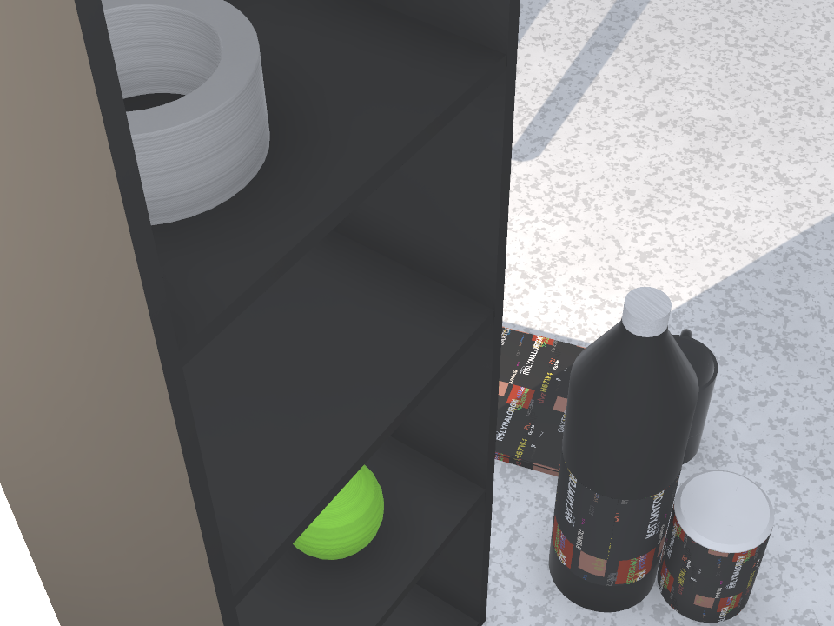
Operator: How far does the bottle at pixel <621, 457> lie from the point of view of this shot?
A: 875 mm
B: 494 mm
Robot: A
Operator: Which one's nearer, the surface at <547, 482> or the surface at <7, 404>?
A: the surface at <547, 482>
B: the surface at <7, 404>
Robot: B
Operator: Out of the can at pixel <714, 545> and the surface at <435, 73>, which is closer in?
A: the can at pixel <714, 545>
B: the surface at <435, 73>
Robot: B
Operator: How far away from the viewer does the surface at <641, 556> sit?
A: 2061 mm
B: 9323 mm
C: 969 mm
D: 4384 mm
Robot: C
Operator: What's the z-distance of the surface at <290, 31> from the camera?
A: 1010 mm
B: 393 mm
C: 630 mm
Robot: C
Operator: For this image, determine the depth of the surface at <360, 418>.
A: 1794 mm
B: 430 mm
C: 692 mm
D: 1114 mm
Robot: C
